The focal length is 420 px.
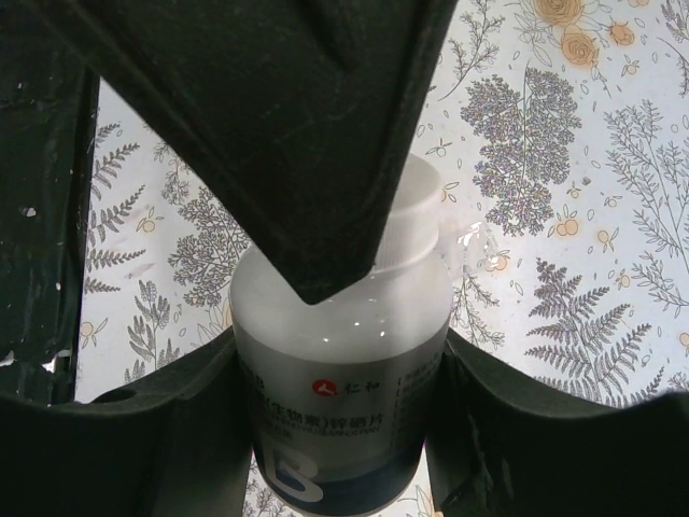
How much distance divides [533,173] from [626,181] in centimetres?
7.0

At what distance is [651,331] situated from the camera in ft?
0.935

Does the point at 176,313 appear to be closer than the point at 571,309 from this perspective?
Yes

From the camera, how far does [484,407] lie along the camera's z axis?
74 millimetres

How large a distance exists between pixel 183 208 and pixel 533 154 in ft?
0.801

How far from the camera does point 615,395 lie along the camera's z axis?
0.904 feet

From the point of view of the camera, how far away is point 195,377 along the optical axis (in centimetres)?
8.5

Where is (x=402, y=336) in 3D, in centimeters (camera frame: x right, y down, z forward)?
(1.1, 1.4, 8.1)

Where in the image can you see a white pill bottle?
[342,366]

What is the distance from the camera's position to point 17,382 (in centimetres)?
25.1

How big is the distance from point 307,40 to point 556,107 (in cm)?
31.7

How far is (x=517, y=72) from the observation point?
0.311m

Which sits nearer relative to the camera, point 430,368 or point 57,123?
point 430,368

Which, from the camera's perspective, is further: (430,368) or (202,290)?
(202,290)

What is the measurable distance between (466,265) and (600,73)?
0.186 m

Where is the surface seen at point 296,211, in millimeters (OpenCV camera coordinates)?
(-7, -8, 62)

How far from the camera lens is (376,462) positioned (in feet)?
0.305

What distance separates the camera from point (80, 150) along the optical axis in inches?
10.89
